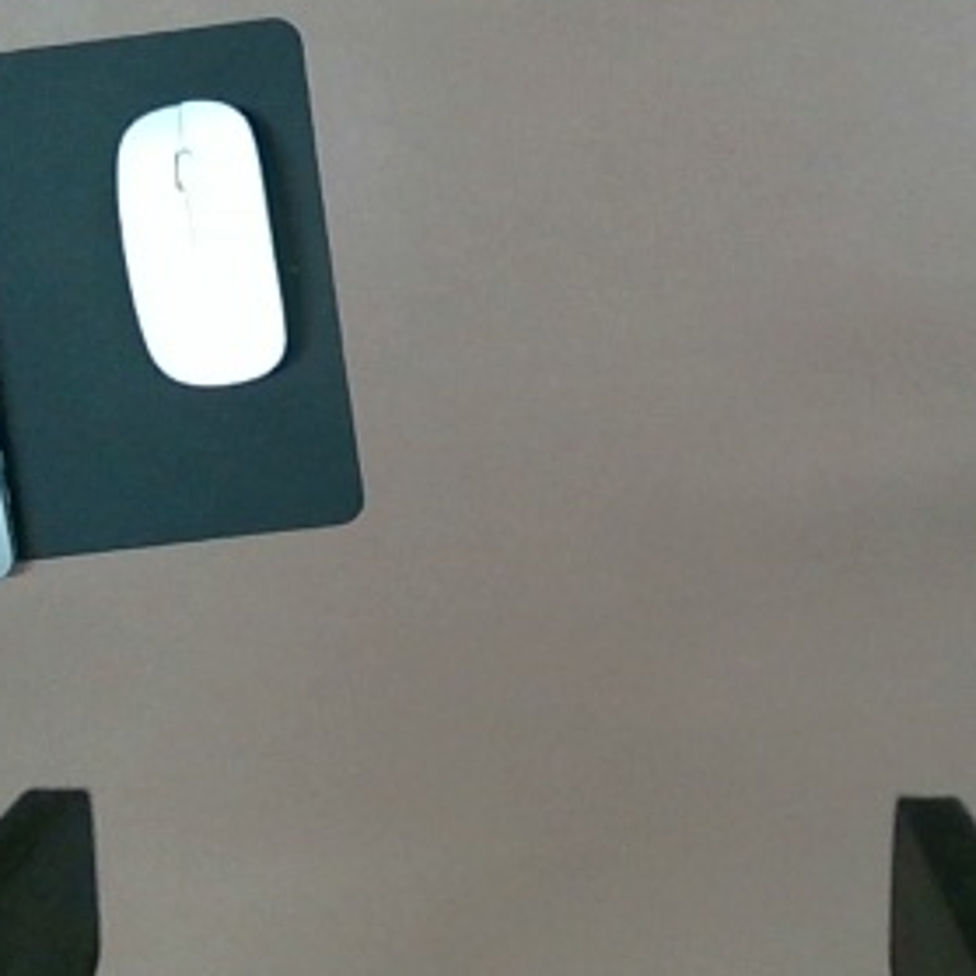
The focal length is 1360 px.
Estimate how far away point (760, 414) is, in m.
0.56
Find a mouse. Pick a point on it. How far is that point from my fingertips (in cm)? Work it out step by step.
Where the fingertips would meet: at (492, 867), depth ≈ 16.4 cm
Mouse: at (208, 243), depth ≈ 54.1 cm
Forward = object depth − fingertip depth = 54.1 − 16.4 = 37.7 cm
Right of the fingertips ≈ -13.7 cm
Down from the fingertips ≈ -10.7 cm
Total distance = √(forward² + right² + down²) = √(37.7² + (-13.7)² + (-10.7)²) = 41.5 cm
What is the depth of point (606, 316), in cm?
55.7
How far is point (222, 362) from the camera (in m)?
0.55
